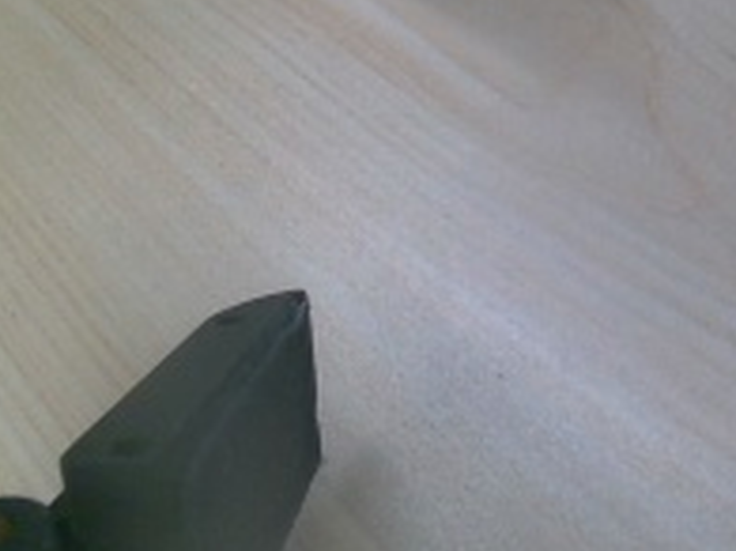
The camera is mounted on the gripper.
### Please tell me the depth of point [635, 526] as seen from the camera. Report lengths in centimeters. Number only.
9.8

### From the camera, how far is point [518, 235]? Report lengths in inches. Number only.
4.8

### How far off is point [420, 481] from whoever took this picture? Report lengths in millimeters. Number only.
109

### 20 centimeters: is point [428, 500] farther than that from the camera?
No.

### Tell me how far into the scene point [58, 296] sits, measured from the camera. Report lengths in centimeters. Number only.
13.7

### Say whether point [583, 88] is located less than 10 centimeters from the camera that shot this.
No.

